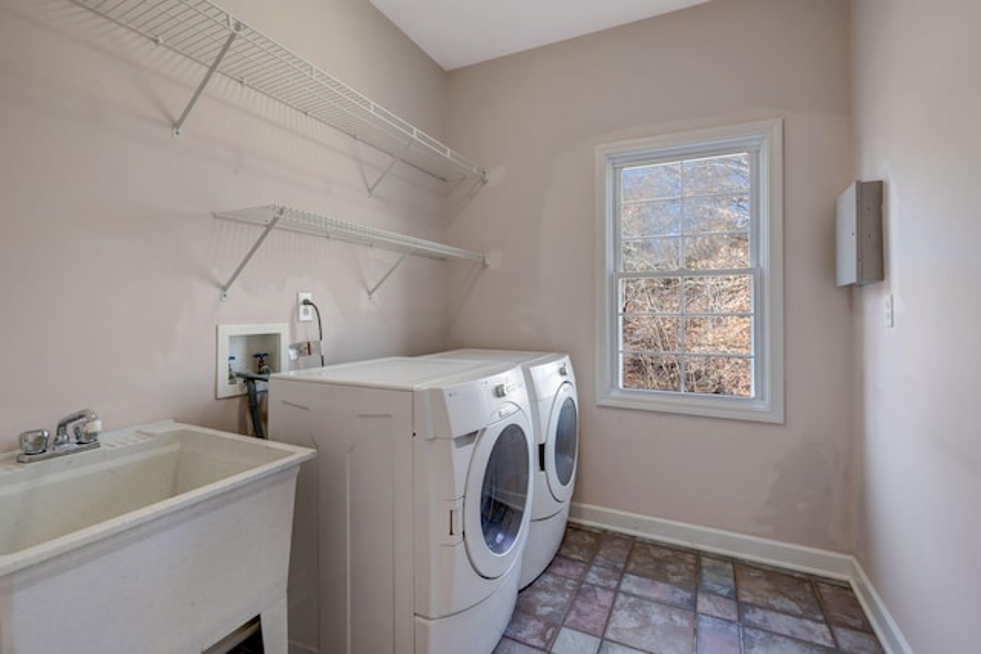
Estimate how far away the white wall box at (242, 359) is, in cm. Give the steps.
Edges: (242, 324), (242, 395)
Physical span ≈ 26.5 cm
Span in pixels = 395 − 324 = 71 px
Focal length ≈ 450 px
Depth = focal length × physical span / span in pixels = 450 × 26.5 / 71 = 168.0 cm
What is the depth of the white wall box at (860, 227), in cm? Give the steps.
Edges: (860, 180), (859, 285)
Physical span ≈ 39.1 cm
Span in pixels = √((860 − 859)² + (285 − 180)²) = 105 px
Depth = focal length × physical span / span in pixels = 450 × 39.1 / 105 = 167.6 cm
